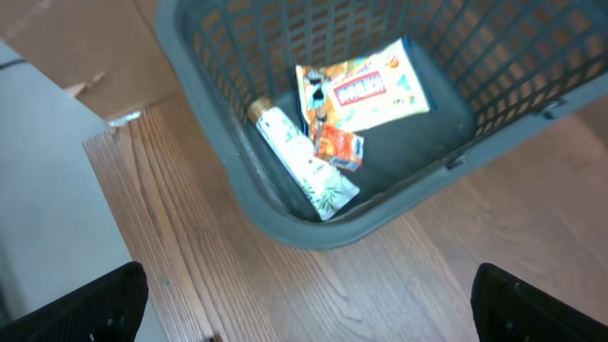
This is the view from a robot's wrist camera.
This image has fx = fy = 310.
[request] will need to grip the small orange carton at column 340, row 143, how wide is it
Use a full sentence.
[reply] The small orange carton at column 340, row 143 has a width of 0.072 metres.
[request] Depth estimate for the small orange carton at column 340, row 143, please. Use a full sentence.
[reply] From the viewpoint of this photo, the small orange carton at column 340, row 143 is 0.473 metres away.
